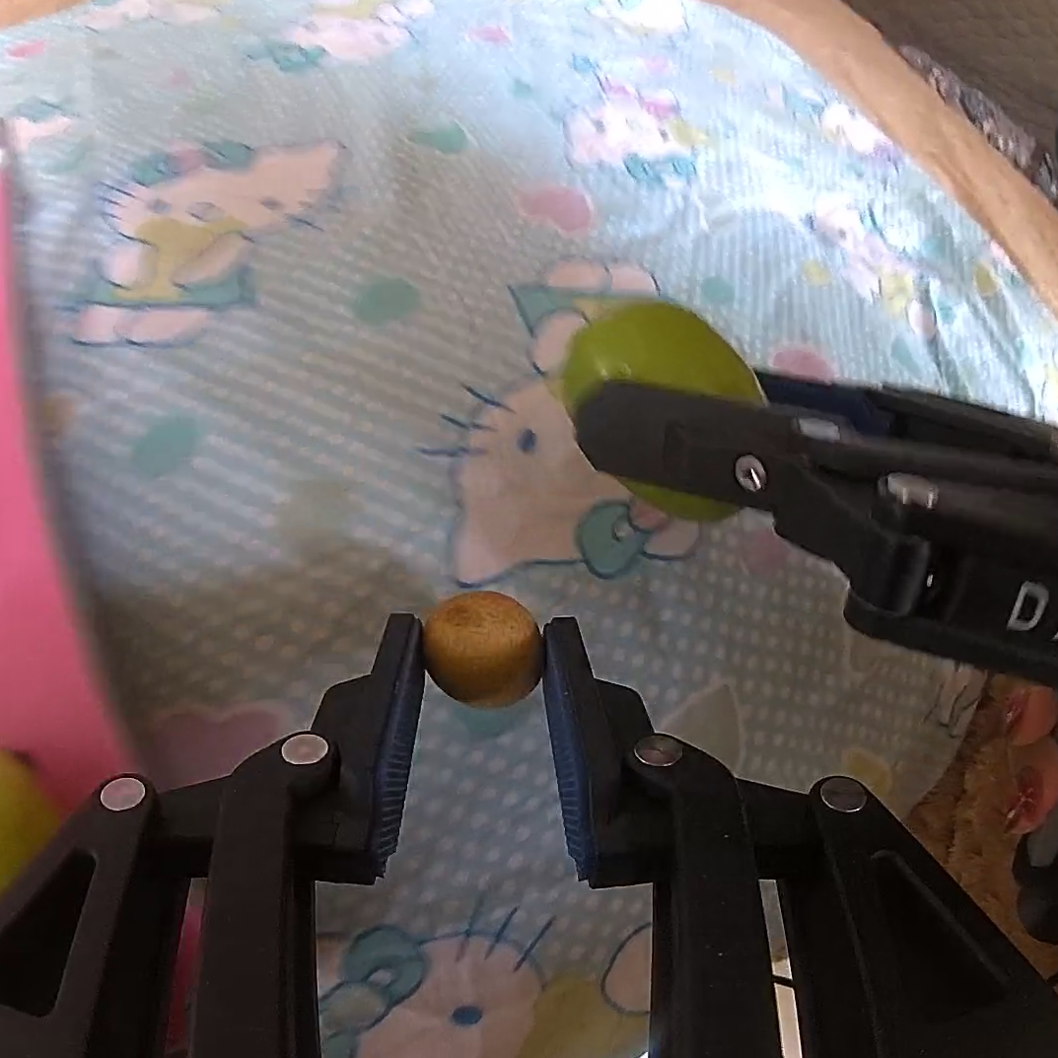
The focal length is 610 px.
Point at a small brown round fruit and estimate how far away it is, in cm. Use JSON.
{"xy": [481, 640], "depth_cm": 11.1}
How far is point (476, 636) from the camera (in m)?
0.112
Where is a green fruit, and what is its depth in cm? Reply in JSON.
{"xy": [651, 342], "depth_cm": 12.7}
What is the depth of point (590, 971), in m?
0.113
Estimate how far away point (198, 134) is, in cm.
21.1
